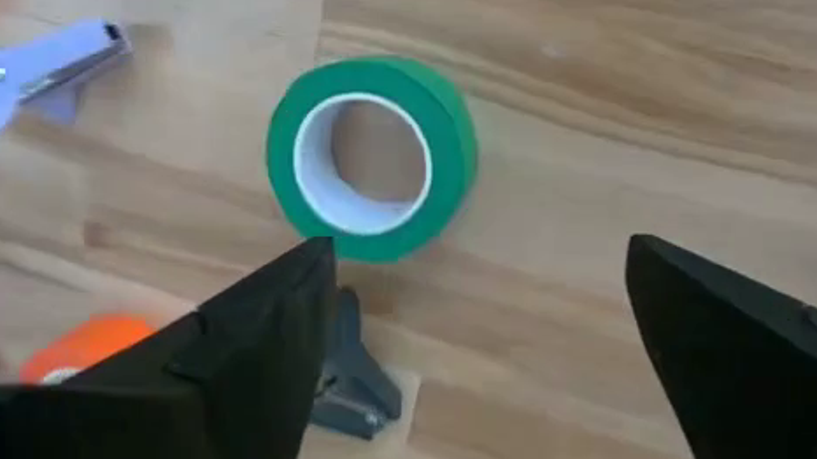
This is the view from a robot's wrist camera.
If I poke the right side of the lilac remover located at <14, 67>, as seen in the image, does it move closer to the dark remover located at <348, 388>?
no
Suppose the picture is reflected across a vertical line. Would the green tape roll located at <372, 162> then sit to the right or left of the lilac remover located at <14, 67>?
left
